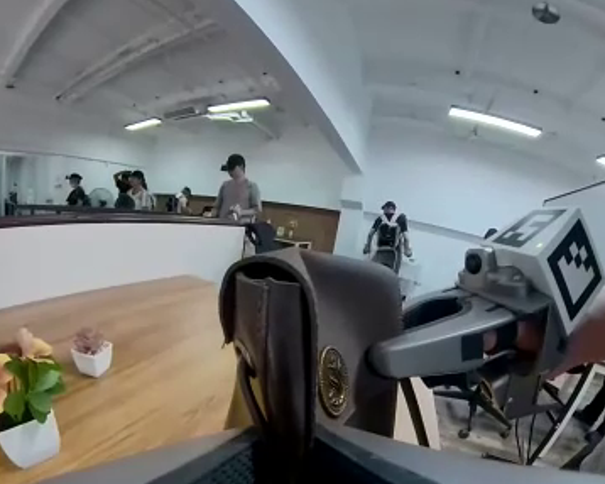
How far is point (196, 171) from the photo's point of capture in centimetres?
548.9

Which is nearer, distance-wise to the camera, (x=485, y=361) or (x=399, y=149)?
(x=485, y=361)

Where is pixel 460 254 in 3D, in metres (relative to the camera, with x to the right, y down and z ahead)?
(2.657, 0.129, 3.992)

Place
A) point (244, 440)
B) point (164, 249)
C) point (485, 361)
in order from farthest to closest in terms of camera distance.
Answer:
point (164, 249)
point (485, 361)
point (244, 440)

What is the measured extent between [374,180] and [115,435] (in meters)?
4.734

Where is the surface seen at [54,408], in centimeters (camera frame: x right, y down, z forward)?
(-35.4, 21.9, 21.5)

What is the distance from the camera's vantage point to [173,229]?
102.9 cm

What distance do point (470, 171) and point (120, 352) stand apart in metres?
5.028

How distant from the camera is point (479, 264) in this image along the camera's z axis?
191 millimetres

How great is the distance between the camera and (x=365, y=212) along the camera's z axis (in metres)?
4.543

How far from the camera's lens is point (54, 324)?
1.414 feet

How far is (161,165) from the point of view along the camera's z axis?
572.0 cm

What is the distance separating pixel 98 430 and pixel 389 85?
4.606 meters

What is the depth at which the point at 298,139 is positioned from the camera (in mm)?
5035

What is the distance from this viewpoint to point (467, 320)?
0.145m

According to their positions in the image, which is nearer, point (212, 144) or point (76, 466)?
point (76, 466)

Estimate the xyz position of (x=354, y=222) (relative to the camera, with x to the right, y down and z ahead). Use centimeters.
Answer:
(92.6, -36.1, 463.5)

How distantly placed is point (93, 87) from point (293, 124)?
410.2 cm

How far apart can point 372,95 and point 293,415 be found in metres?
4.814

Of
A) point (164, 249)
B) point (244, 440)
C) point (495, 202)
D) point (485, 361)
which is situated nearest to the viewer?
point (244, 440)

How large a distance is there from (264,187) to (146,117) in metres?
3.311

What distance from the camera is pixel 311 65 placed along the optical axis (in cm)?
209.8
